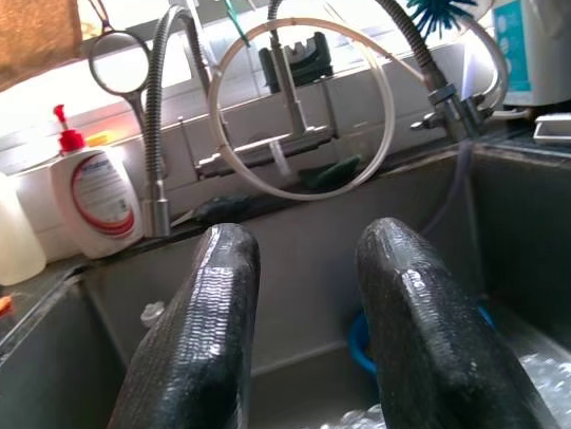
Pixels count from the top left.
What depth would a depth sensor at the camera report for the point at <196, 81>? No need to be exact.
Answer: 558 millimetres
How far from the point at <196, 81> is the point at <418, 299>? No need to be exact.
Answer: 544 millimetres
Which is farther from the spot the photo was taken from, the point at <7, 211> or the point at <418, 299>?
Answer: the point at <7, 211>
